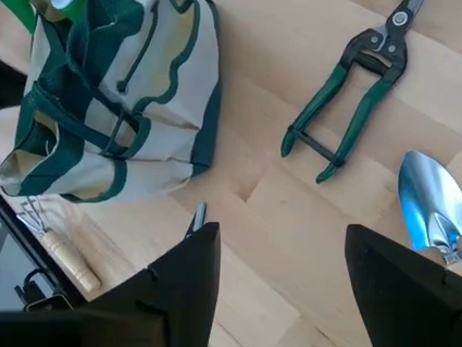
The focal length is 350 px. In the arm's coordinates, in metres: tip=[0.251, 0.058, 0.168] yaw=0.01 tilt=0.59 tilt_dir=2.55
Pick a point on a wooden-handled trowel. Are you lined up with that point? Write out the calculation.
Wooden-handled trowel: at (435, 208)
Going straight down, the gripper lands at: (381, 196)
Error right in the image ≈ 0.037 m
Error up in the image ≈ -0.006 m
Image right, in the arm's axes = (cos(yaw), sin(yaw)) = (cos(0.01), sin(0.01)) = (1.000, 0.010)
Image up, in the arm's axes = (-sin(yaw), cos(yaw)) = (-0.010, 1.000)
Move = error right × image right + error up × image up = 0.037 × (1.000, 0.010) + (-0.006) × (-0.010, 1.000) = (0.037, -0.006) m
Target = tip + move = (0.251, 0.058) + (0.037, -0.006) = (0.288, 0.052) m
Distance to move = √(0.037² + (-0.006)²) = 0.037 m
Lined up (within 0.02 m)? 0.037 ≥ 0.02, so no
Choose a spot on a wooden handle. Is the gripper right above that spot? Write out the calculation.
Wooden handle: at (71, 258)
Going straight down, the gripper lands at: (381, 196)
Error right in the image ≈ -0.342 m
Error up in the image ≈ -0.088 m
Image right, in the arm's axes = (cos(yaw), sin(yaw)) = (cos(0.01), sin(0.01)) = (1.000, 0.010)
Image up, in the arm's axes = (-sin(yaw), cos(yaw)) = (-0.010, 1.000)
Move = error right × image right + error up × image up = -0.342 × (1.000, 0.010) + (-0.088) × (-0.010, 1.000) = (-0.341, -0.091) m
Target = tip + move = (0.251, 0.058) + (-0.341, -0.091) = (-0.090, -0.033) m
Distance to move = √((-0.341)² + (-0.091)²) = 0.353 m
Lined up (within 0.02 m)? 0.353 ≥ 0.02, so no
